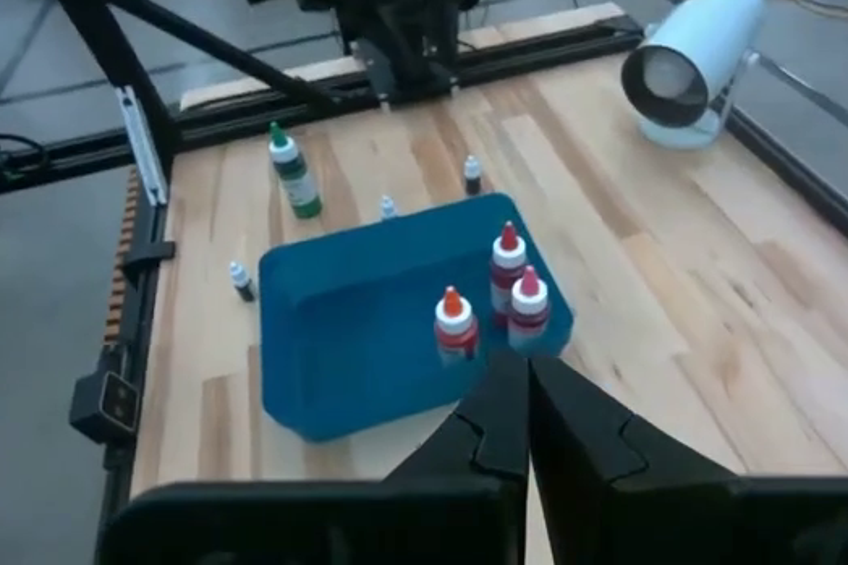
**Measure the width of the orange-tipped bottle @ column 457, row 327 from the image. In millimeters, please. Roughly is fine.**
The orange-tipped bottle @ column 457, row 327 has a width of 33 millimeters.

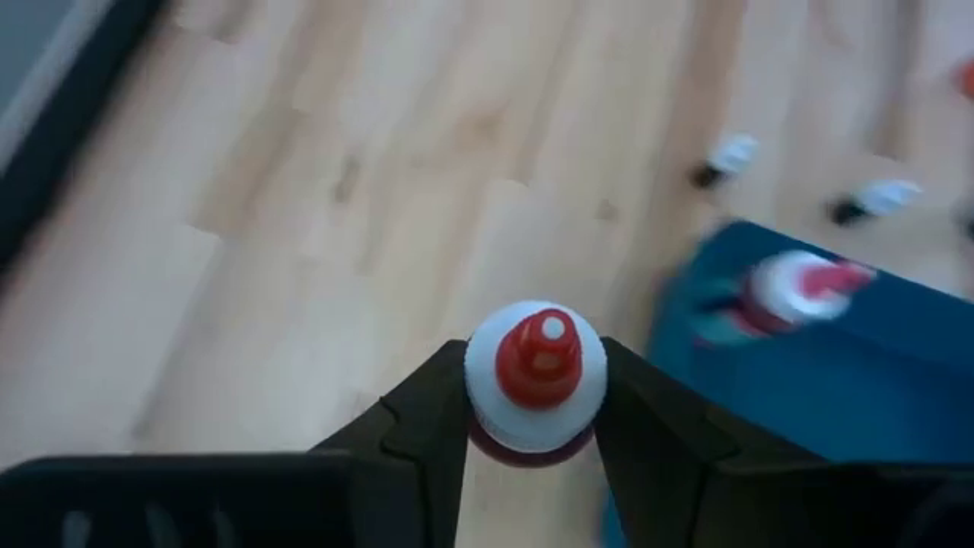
**Measure the width of the cap @ column 539, row 350 from the image. In millimeters, please. Roughly is fine.**
The cap @ column 539, row 350 has a width of 14 millimeters.

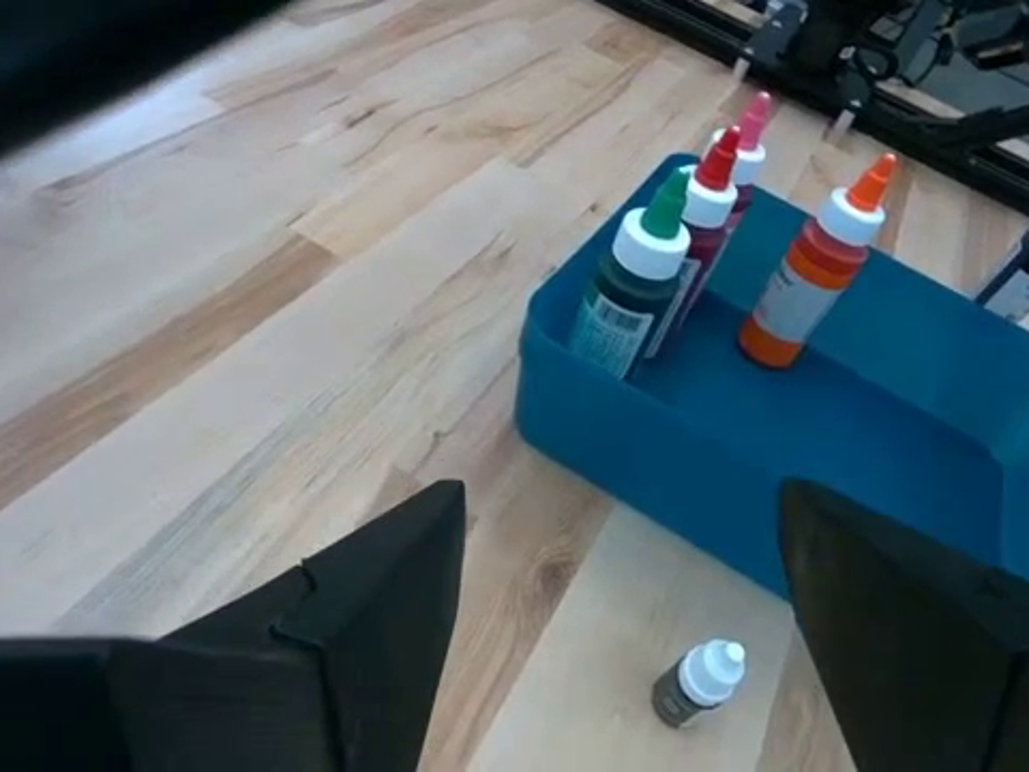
**Measure the width of the orange bottle @ column 828, row 249 from the image. In millimeters, please. Roughly is fine.**
The orange bottle @ column 828, row 249 has a width of 33 millimeters.

